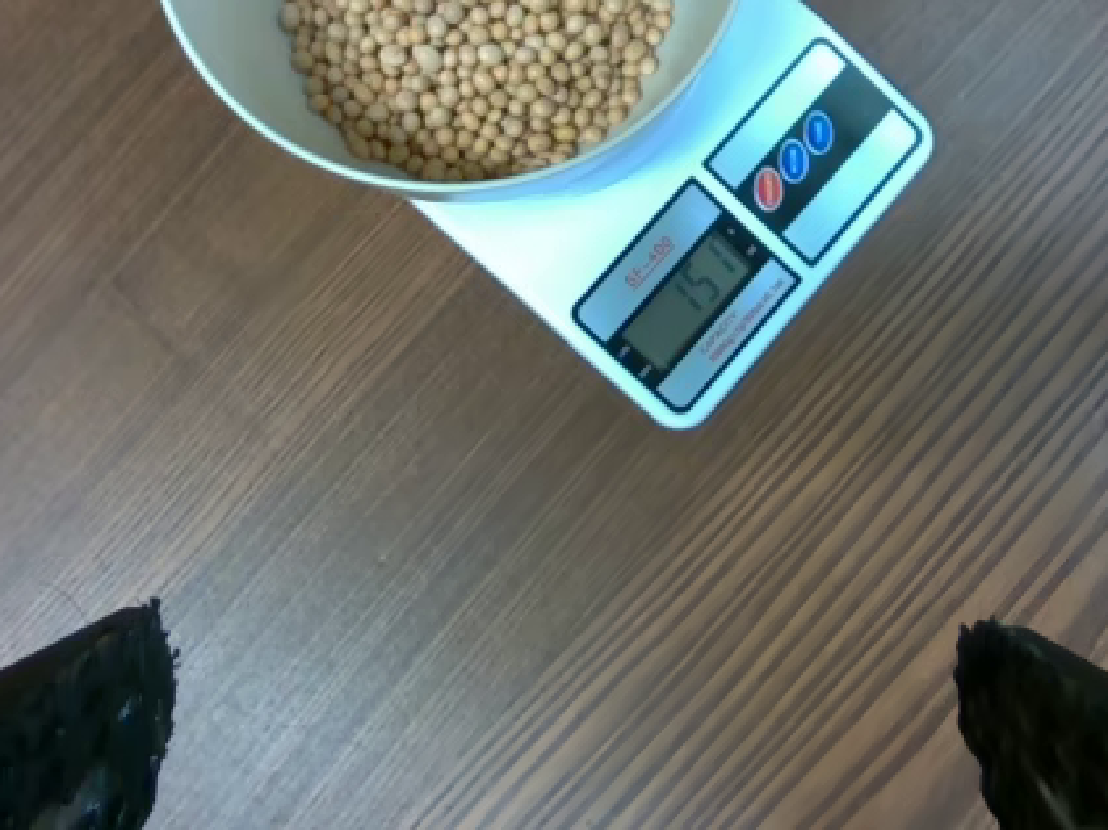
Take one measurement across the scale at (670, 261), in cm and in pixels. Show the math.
Real size: about 15.0 cm
Edges: (548, 322), (820, 19)
Apparent size = sqrt((820 - 548)^2 + (322 - 19)^2) = 407 px
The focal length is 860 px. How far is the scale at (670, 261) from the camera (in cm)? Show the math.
Depth = focal length * real size / apparent size = 860 * 15.0 / 407 = 31.7 cm
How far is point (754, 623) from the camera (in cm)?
31.2
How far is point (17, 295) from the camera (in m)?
0.32
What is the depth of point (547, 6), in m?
0.27
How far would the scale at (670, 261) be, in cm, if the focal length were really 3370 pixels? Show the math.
Depth = focal length * real size / apparent size = 3370 * 15.0 / 407 = 124.2 cm
